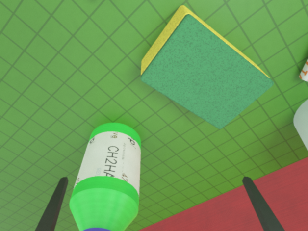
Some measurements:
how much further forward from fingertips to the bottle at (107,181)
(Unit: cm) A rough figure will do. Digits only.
4
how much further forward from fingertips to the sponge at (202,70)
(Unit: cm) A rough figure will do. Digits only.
8
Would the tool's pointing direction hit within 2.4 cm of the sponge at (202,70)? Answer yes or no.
no
